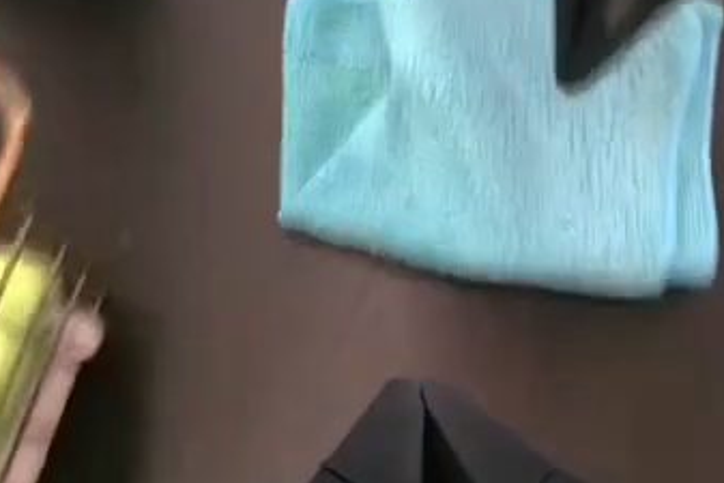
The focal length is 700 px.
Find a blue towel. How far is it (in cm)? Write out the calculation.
Pixel: (486, 177)
Endpoints: (286, 68), (710, 120)
Apparent size = √((710 - 286)² + (120 - 68)²) = 427 px
Physical size ≈ 17.2 cm
Distance from the camera = focal length × physical size / apparent size = 700 × 17.2 / 427 = 28.2 cm
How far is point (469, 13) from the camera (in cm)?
28.0
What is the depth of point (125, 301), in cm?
28.1
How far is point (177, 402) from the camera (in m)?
0.267
